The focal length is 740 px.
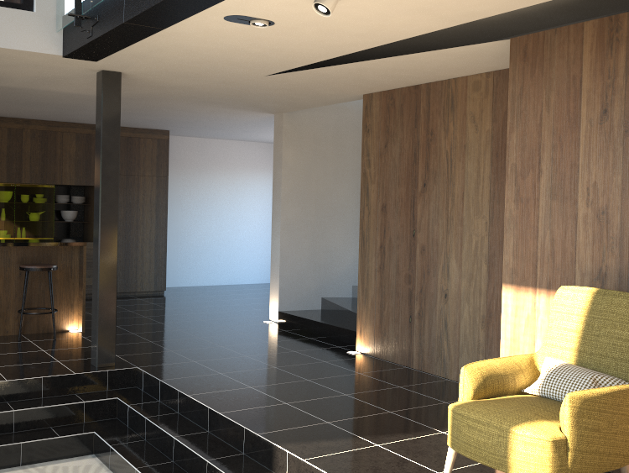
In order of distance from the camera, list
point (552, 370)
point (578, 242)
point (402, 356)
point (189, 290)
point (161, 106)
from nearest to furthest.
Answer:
1. point (552, 370)
2. point (578, 242)
3. point (402, 356)
4. point (161, 106)
5. point (189, 290)

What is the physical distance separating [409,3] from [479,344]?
3.23 metres

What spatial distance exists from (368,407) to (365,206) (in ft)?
8.47

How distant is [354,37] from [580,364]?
2.59 m

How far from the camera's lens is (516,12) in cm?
555

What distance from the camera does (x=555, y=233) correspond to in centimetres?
473

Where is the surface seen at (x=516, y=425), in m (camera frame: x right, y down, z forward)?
(0.97, 0.91, 3.60)

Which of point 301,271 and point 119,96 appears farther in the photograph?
point 301,271

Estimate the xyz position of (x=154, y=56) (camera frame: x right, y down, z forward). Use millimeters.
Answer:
(-1295, -1455, 5996)

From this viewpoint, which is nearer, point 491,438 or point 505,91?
point 491,438

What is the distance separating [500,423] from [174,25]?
321cm

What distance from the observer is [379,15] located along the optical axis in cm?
452

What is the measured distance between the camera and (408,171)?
7.14 metres

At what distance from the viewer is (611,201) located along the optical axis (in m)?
4.39

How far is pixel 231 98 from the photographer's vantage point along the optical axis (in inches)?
327

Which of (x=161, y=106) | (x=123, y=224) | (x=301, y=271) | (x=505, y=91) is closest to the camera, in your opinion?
(x=505, y=91)

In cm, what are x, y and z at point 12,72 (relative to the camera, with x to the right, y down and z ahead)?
(-283, -153, 694)

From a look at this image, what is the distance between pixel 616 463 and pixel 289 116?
6.66 metres

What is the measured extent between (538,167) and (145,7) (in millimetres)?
2679

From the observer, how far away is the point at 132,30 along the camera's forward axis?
5023 millimetres

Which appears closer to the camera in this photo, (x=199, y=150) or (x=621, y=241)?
(x=621, y=241)

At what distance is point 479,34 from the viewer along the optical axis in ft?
20.7

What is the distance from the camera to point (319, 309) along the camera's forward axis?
9836 mm
